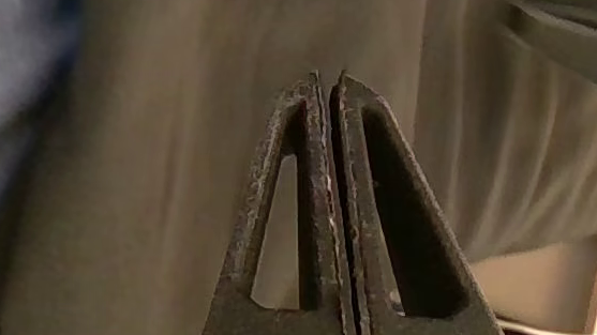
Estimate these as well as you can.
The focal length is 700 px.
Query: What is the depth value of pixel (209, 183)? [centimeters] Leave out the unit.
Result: 21
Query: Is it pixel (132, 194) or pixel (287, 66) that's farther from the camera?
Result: pixel (287, 66)
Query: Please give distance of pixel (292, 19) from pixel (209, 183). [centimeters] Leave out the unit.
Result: 6
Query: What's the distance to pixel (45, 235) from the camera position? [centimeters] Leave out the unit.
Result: 17
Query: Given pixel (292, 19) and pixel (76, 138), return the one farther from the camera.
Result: pixel (292, 19)
